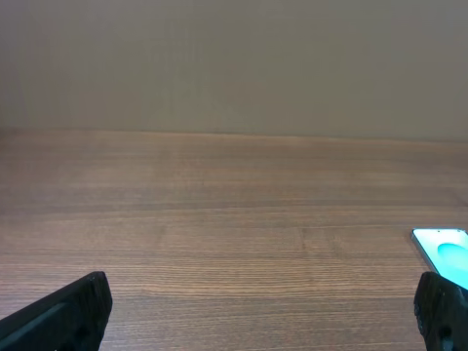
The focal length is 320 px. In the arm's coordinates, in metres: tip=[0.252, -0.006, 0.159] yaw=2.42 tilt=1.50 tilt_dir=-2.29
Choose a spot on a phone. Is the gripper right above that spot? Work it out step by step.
Phone: at (466, 268)
Going straight down, the gripper lands: below the image
Gap right in the image ≈ 0.226 m
Gap up in the image ≈ 0.178 m
Image right, in the arm's axes = (cos(yaw), sin(yaw)) = (cos(2.42), sin(2.42)) = (-0.751, 0.661)
Image up, in the arm's axes = (-sin(yaw), cos(yaw)) = (-0.661, -0.751)
Move = gap right × image right + gap up × image up = 0.226 × (-0.751, 0.661) + 0.178 × (-0.661, -0.751) = (-0.287, 0.016) m
New position = tip + move = (0.252, -0.006) + (-0.287, 0.016) = (-0.035, 0.010) m
Distance to move = √((-0.287)² + 0.016²) = 0.287 m
Lined up (within 0.02 m)? 0.287 ≥ 0.02, so no
